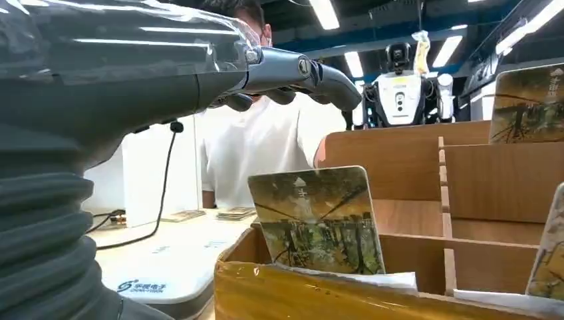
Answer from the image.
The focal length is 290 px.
- How far into the scene is pixel (414, 61), counting from the camera, in m?
- 1.99 m
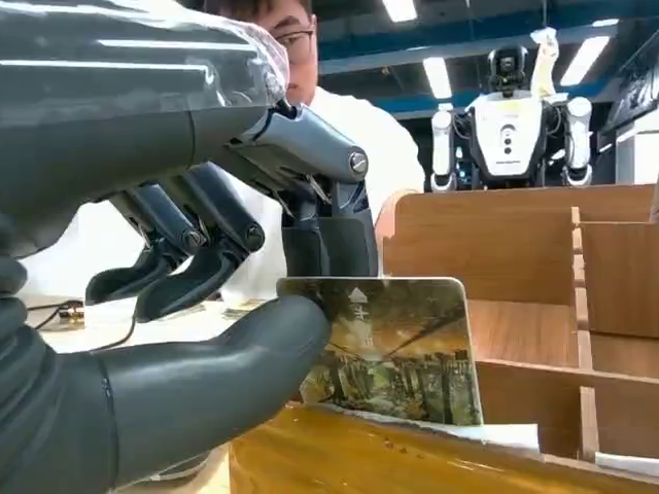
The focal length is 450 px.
- How far into the scene is pixel (444, 150), counting from the camera, in m?
- 2.06 m
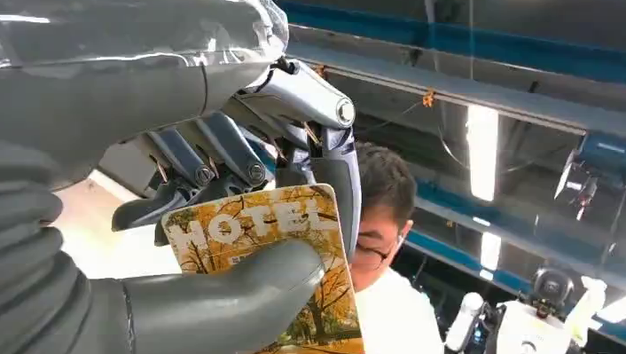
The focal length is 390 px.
- How far into the scene is pixel (598, 298), counting from the camera, in m?
- 1.65 m
